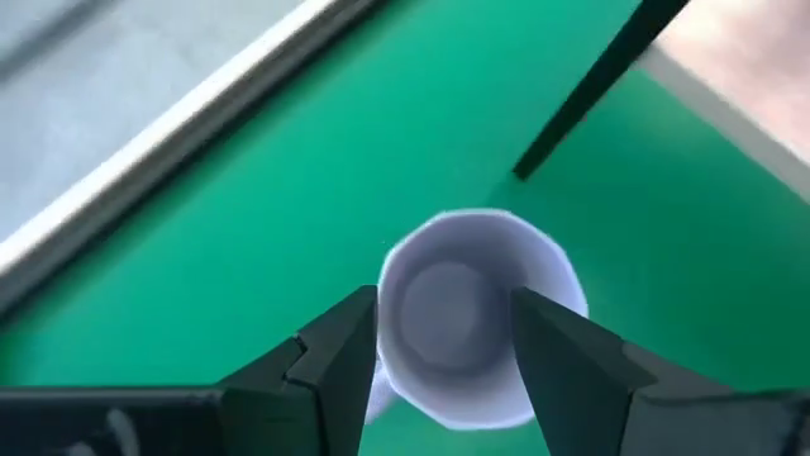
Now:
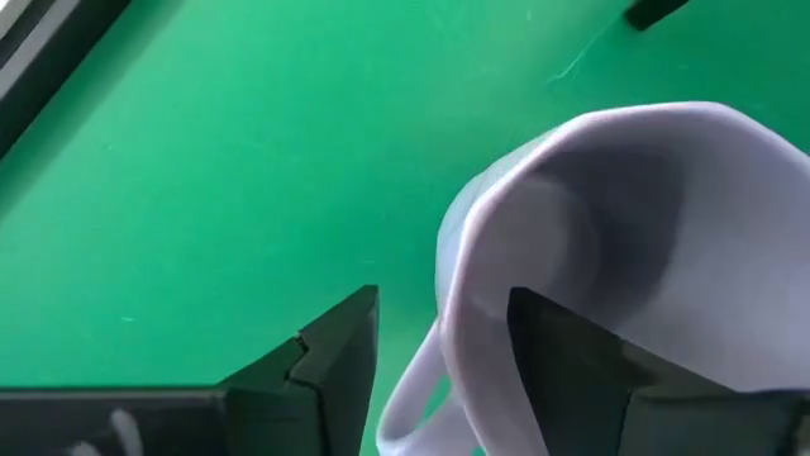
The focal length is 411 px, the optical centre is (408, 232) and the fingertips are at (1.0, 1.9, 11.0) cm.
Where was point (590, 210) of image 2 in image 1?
[495, 290]
